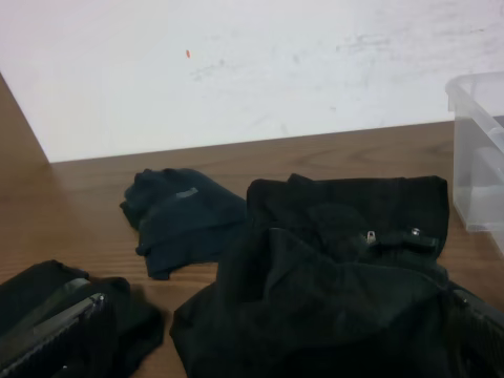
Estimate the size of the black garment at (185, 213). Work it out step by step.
Physical size ≈ 12.2 cm
Edge pixels: (139, 230), (237, 195)
Size in pixels = √((237 - 139)² + (230 - 195)²) = 104 px
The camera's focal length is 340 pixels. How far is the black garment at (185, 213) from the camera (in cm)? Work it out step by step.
Depth = focal length · physical size / size in pixels = 340 · 12.2 / 104 = 39.9 cm
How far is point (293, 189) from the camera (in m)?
0.365
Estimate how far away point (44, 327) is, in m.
0.074
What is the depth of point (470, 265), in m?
0.310
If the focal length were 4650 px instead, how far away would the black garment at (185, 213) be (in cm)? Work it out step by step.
Depth = focal length · physical size / size in pixels = 4650 · 12.2 / 104 = 545.5 cm
